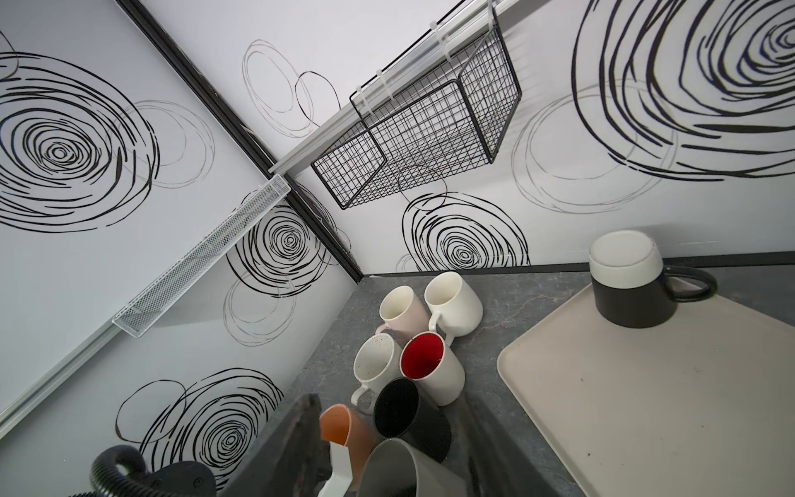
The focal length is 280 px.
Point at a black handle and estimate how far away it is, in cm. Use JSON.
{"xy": [683, 295], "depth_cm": 35.5}
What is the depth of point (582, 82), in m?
0.362
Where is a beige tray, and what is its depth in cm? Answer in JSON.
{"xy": [661, 409], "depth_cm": 30.7}
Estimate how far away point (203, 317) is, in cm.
68.7
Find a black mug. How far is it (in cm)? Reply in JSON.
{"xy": [412, 425], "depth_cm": 36.4}
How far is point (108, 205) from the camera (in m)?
0.587
